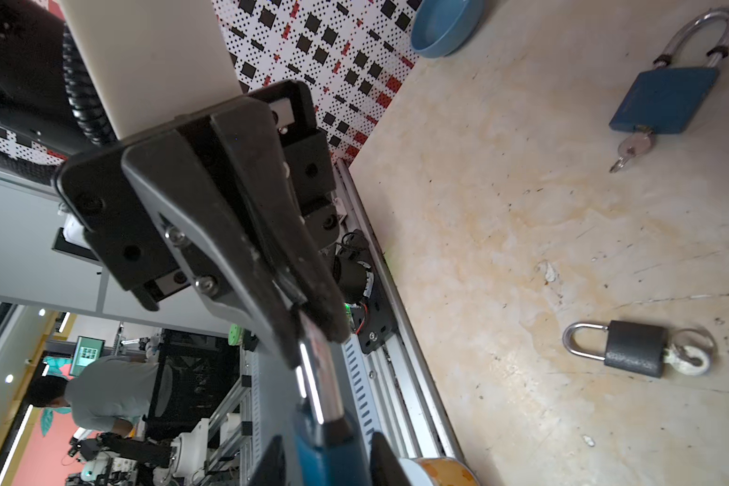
[request] If a plan requires the key near (x=636, y=145) to be left of the gripper in the camera view, is that requirement met?
[reply] no
[request] To measure how far the key near (x=636, y=145) is from the gripper, holding the tape's zero end at the key near (x=636, y=145), which way would the tape run as seen from the camera, right or left?
[reply] left
